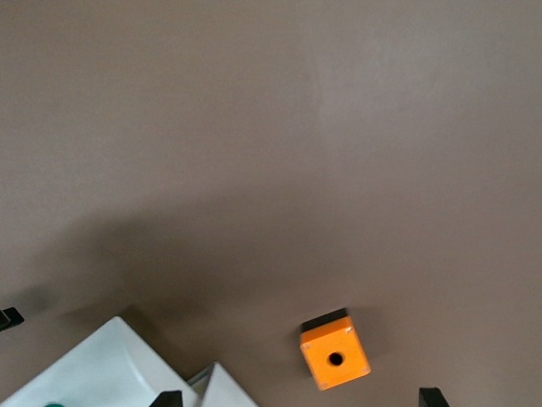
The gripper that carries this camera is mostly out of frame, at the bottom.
Would the orange box at column 330, row 345 remain out ahead of the end effector after it moves 6.4 inches forward? -> Yes
Sideways move to line up with the orange box at column 330, row 345, please. (in inches) -> 0.7 to the right
